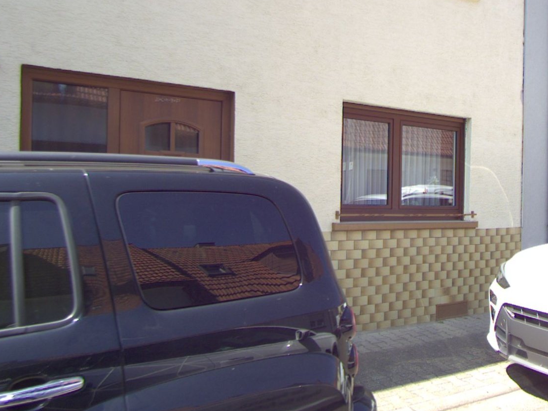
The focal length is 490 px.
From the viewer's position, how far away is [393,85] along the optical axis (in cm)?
554

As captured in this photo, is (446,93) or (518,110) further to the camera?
(518,110)

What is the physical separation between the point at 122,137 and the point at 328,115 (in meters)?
2.08

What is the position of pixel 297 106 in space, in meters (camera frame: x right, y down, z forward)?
(0.25, -0.99, 5.06)

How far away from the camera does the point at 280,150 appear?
4.98 metres

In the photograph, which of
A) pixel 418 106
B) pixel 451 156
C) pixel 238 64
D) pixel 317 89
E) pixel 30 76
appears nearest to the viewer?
pixel 30 76

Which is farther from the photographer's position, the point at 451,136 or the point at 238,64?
the point at 451,136

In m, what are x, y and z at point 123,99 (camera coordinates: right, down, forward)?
(-1.32, -0.90, 4.46)

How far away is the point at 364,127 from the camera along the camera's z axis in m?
6.04

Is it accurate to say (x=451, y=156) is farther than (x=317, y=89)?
Yes

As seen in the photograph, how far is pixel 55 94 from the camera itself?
14.2 feet

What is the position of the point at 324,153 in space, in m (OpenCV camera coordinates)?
(0.55, -0.54, 5.20)

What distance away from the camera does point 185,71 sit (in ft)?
15.0

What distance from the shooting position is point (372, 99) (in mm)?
5429

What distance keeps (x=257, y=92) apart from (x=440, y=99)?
2.45 m

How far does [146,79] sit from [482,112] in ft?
13.9

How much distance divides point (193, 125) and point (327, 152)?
1.43m

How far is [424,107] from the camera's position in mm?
5761

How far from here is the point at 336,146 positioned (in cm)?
526

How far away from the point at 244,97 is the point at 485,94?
3.43 m

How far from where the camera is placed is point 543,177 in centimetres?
674

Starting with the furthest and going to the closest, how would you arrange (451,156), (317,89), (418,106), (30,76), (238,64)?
(451,156)
(418,106)
(317,89)
(238,64)
(30,76)

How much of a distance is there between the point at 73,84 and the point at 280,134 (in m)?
1.89
